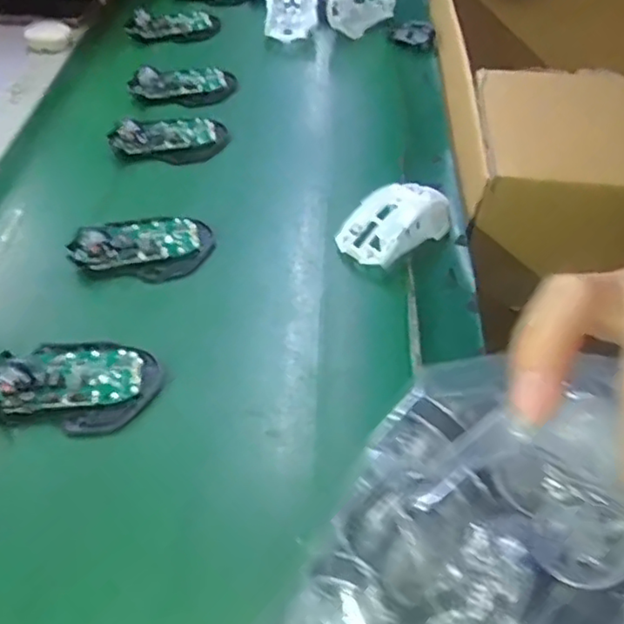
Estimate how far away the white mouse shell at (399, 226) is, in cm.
54.2
